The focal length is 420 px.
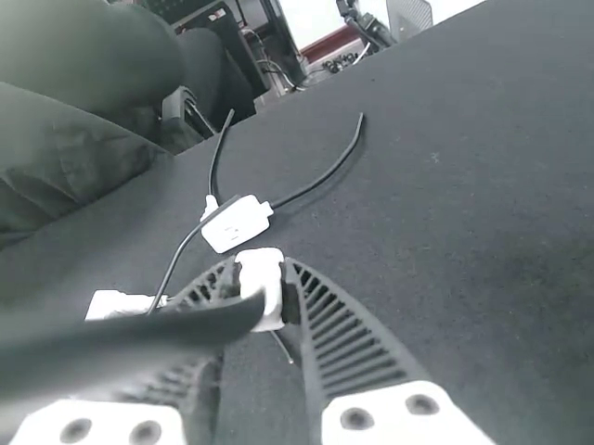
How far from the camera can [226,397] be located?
269 mm

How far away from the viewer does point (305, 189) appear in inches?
13.37

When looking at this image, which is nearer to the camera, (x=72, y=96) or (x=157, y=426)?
(x=157, y=426)

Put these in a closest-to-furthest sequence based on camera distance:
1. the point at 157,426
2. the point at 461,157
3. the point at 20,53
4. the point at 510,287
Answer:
the point at 157,426
the point at 510,287
the point at 461,157
the point at 20,53

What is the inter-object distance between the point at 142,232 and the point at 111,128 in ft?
0.41

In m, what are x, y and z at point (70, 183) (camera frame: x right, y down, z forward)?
(-0.240, -0.037, 0.459)

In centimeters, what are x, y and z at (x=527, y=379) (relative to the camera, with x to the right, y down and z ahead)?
(11.7, 8.1, 21.0)

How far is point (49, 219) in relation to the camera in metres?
0.48

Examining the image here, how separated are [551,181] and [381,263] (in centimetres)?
11.6

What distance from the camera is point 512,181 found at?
0.27 metres

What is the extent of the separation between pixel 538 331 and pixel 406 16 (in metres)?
1.02

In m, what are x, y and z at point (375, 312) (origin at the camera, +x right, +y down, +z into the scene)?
(0.052, 0.059, 0.261)

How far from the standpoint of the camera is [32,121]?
41.6cm

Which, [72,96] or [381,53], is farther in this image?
[72,96]

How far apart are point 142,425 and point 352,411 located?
37mm

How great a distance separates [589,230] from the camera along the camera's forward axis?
23.8 cm

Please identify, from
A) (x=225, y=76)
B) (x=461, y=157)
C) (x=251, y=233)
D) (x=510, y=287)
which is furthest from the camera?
(x=225, y=76)

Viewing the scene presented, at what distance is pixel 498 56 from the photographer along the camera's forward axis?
1.122ft

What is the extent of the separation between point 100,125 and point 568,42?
42.9 cm

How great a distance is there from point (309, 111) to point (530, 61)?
184 mm

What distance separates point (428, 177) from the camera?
303 mm

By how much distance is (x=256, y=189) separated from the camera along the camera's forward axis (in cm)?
37.0
